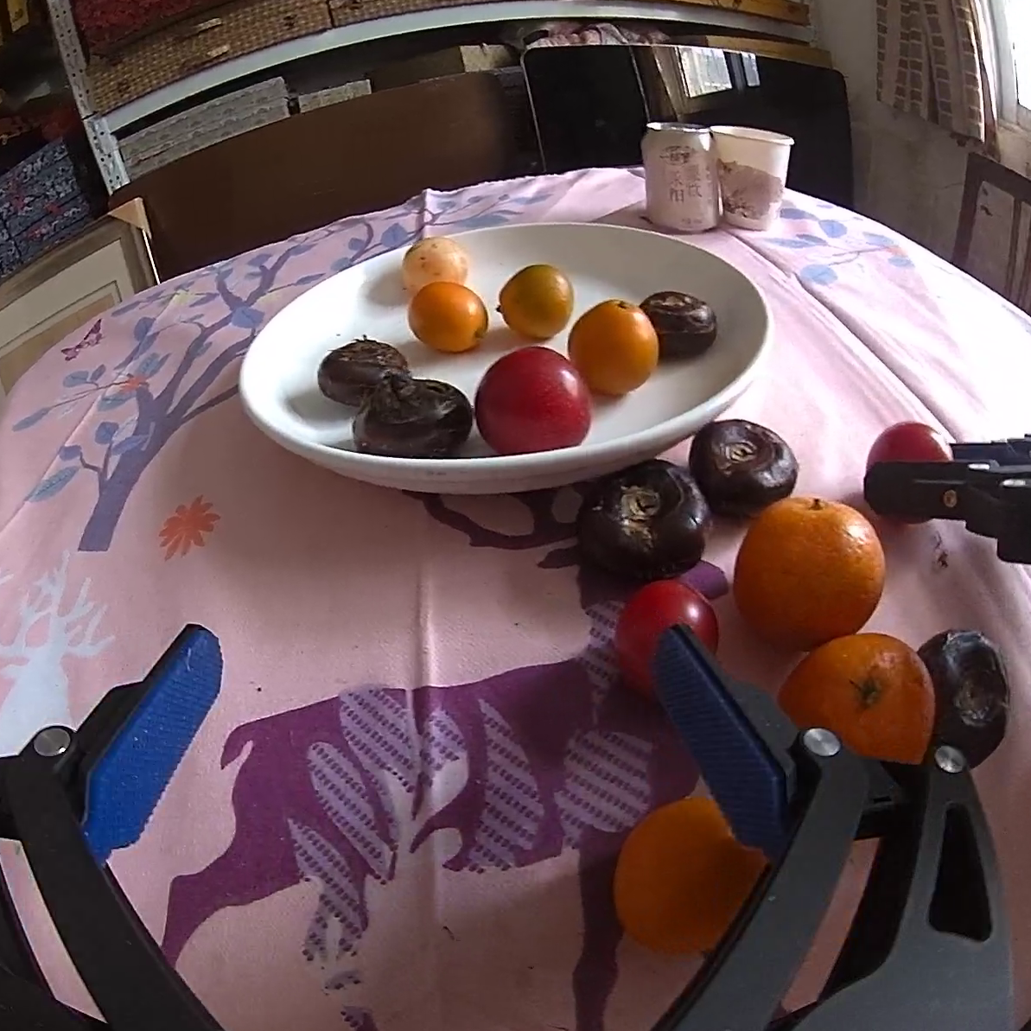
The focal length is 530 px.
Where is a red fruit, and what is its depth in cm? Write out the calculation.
Position in the image: (531, 404)
Opposite edges: (475, 408), (587, 391)
Apparent size = √((587 - 475)² + (408 - 391)²) = 113 px
True size ≈ 3.9 cm
Depth = focal length × true size / apparent size = 530 × 3.9 / 113 = 18.3 cm
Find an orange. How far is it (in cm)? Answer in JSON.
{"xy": [811, 560], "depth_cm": 10.8}
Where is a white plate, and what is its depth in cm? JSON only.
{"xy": [627, 263], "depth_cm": 29.3}
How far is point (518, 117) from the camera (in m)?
0.944
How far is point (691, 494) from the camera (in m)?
0.153
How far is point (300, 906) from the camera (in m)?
0.102
